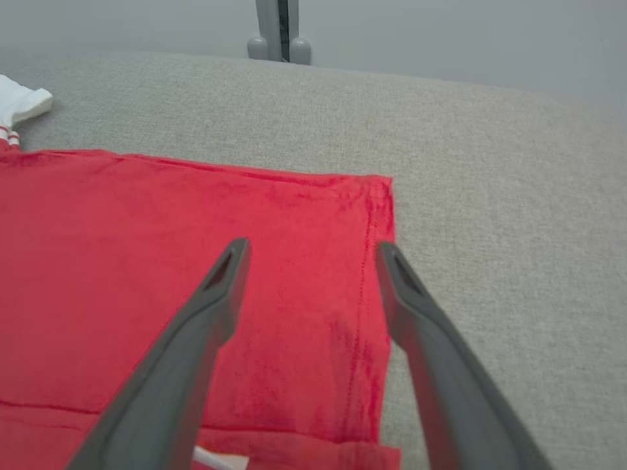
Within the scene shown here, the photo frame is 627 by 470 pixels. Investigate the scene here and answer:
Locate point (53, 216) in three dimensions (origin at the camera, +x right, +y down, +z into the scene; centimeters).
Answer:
(-16.4, -1.2, 19.8)

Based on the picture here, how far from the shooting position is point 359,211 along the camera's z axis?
0.203 m

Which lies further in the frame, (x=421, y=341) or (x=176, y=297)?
(x=176, y=297)

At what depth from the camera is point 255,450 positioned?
137 mm

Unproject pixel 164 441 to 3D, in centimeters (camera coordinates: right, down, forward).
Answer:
(-2.4, 3.4, 5.2)

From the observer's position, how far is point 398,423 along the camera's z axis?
0.148 meters

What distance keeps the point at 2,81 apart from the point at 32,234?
0.182m

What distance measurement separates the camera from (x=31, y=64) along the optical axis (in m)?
0.312

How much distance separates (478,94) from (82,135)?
34.5cm

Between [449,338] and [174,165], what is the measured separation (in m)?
0.210

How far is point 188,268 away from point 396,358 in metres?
0.121

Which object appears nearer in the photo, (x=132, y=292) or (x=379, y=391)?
(x=379, y=391)

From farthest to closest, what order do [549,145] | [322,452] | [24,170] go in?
[549,145] → [24,170] → [322,452]

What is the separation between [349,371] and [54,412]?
13.9 centimetres

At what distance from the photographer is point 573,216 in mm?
215

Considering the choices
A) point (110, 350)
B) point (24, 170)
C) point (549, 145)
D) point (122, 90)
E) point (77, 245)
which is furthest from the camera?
point (122, 90)

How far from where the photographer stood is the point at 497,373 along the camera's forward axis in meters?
0.160

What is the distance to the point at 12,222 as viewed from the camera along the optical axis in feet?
0.639

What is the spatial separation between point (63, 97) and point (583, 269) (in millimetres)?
419

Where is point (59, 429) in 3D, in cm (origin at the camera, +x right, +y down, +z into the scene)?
(-11.5, 8.8, 14.0)

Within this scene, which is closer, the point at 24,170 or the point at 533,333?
the point at 533,333

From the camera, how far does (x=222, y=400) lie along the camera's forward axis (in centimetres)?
14.8

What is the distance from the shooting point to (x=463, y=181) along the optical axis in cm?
22.7
